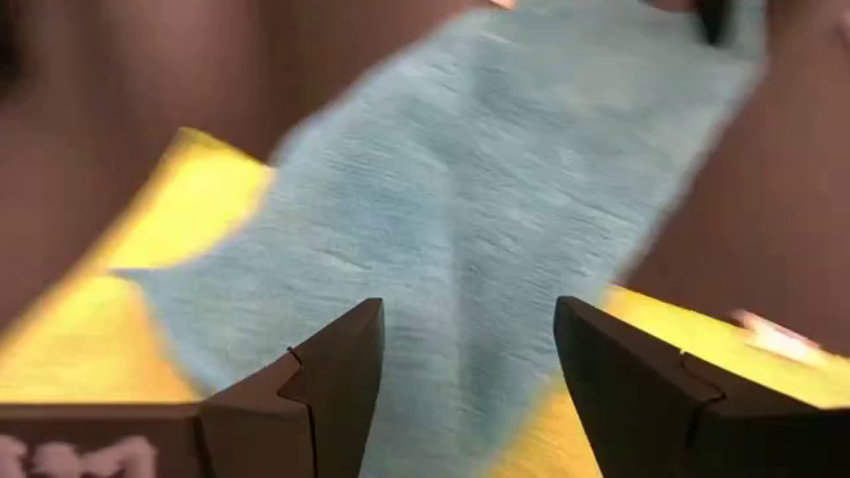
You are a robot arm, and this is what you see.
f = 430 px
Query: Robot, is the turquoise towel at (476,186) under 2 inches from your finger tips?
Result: No
